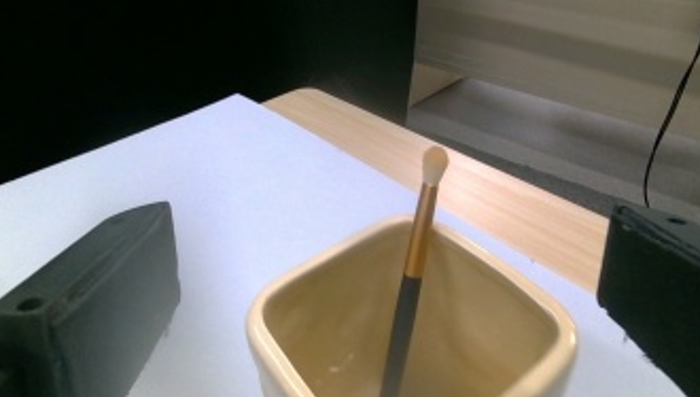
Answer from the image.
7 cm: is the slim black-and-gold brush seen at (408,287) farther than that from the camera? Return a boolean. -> true
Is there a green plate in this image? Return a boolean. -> false
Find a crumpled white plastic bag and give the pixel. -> no crumpled white plastic bag in view
